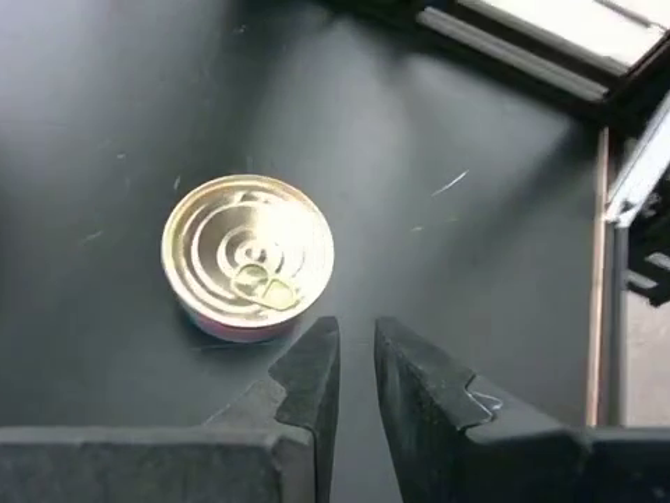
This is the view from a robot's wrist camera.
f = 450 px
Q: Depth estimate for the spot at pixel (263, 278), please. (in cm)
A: 22.4cm
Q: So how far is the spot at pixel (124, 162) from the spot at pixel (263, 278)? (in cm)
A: 13.1cm
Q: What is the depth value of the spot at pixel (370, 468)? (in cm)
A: 23.6cm
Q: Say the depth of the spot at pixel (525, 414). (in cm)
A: 6.2cm
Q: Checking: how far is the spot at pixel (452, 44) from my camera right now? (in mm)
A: 408mm
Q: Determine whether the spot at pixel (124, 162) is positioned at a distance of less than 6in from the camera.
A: no
